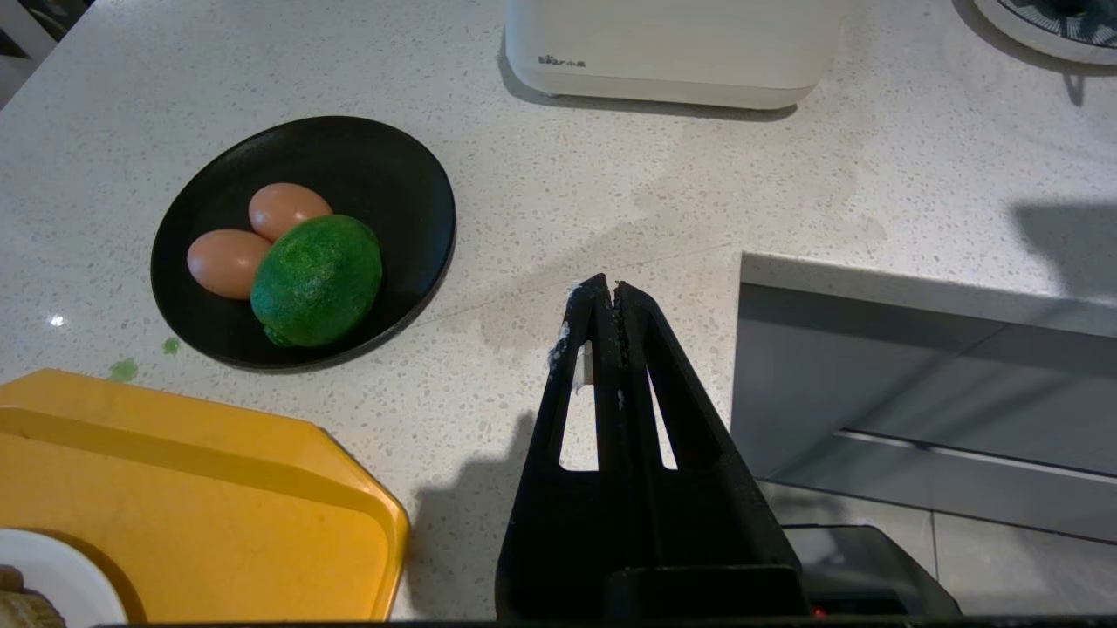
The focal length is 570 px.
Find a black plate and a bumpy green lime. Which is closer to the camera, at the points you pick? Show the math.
Black plate: pixel (384, 175), depth ≈ 42.1 cm
Bumpy green lime: pixel (316, 279), depth ≈ 31.8 cm
Depths: 31.8 < 42.1
Closer: bumpy green lime
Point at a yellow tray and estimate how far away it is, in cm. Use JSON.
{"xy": [175, 488], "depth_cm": 33.0}
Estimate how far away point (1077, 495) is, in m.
0.809
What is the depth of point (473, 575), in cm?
30.8
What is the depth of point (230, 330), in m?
0.366
